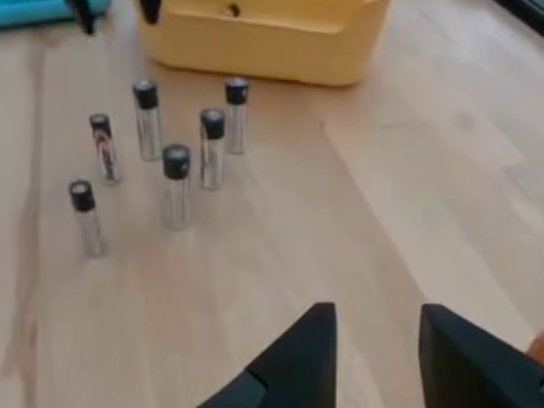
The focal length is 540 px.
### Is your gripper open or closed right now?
Open

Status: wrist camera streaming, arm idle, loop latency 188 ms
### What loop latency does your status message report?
The reported loop latency is 188 ms.

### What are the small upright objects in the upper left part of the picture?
Batteries

### I'd like the distance from the camera to the batteries at (x=178, y=189).
It's about 28.3 cm away.

### The batteries at (x=178, y=189) to the point at (x=332, y=221), how far?
Straight line: 8.9 cm.

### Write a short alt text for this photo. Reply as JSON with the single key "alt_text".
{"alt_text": "Six small batteries with black ends standing upright on a light wooden table, with a yellow object behind them and dark gripper fingers at the bottom edge."}

